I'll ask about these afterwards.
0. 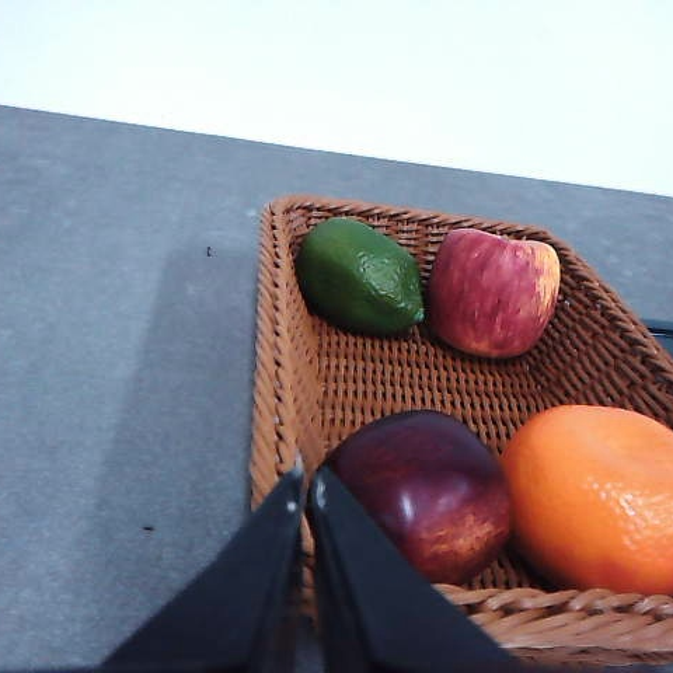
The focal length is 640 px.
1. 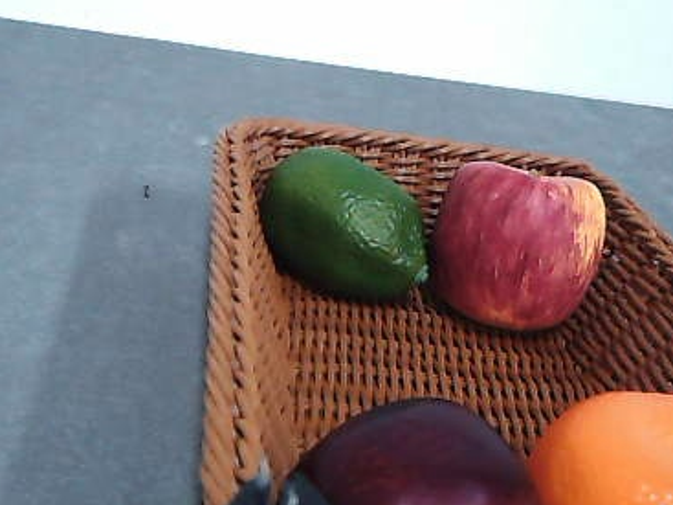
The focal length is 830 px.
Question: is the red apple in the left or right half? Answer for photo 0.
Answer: right

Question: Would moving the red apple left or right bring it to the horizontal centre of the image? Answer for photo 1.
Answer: left

